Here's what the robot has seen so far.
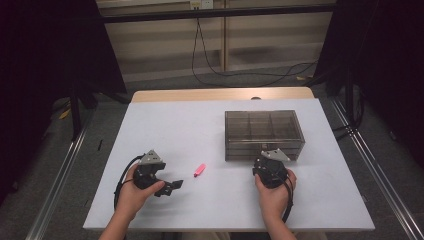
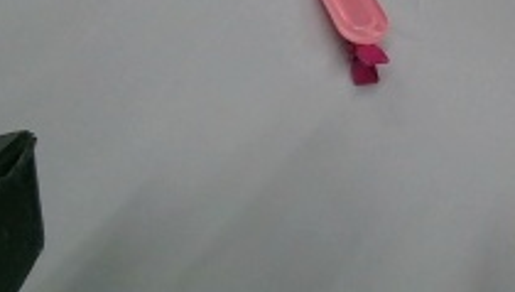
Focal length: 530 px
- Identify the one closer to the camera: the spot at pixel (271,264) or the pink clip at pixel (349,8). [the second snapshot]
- the spot at pixel (271,264)
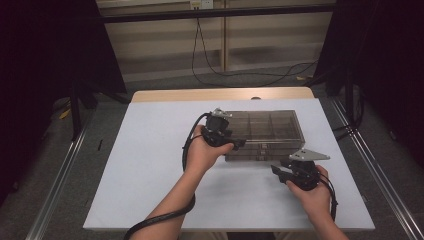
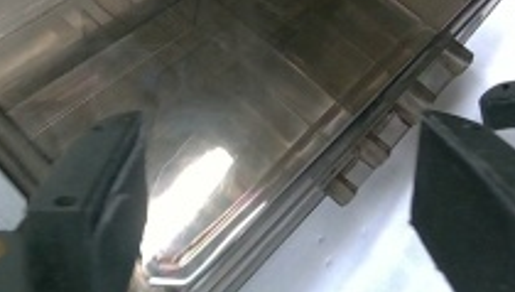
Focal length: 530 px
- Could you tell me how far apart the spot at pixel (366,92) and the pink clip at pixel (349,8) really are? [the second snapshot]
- 0.026 m
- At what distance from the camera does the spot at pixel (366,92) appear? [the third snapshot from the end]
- 0.159 m
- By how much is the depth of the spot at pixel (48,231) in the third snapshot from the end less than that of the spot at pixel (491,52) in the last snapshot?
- 0.187 m
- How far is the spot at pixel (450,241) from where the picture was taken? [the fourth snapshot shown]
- 0.091 m
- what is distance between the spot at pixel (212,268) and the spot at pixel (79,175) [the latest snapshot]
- 0.046 m
